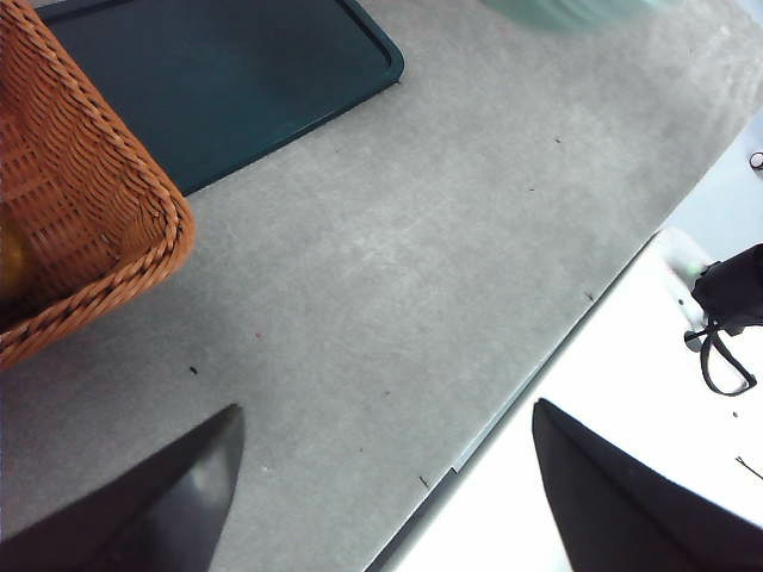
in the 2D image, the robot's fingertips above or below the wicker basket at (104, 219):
below
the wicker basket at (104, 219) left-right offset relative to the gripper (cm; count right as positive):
-16.8
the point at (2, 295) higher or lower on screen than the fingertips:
higher
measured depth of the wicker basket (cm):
31.8
